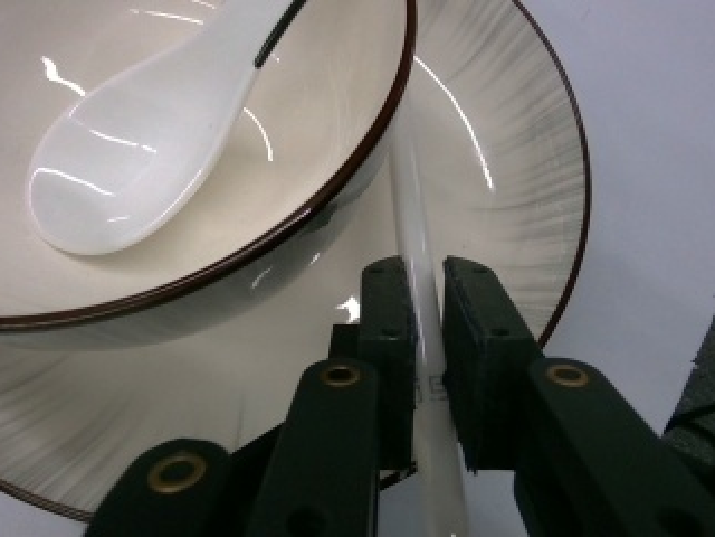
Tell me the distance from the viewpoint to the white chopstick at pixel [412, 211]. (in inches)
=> 4.2
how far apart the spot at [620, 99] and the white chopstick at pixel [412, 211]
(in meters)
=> 0.110
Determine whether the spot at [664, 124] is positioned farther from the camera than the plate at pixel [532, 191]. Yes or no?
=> Yes.
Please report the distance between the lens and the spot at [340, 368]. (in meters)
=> 0.070
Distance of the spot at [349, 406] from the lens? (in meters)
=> 0.062
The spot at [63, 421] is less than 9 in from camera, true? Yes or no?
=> Yes.
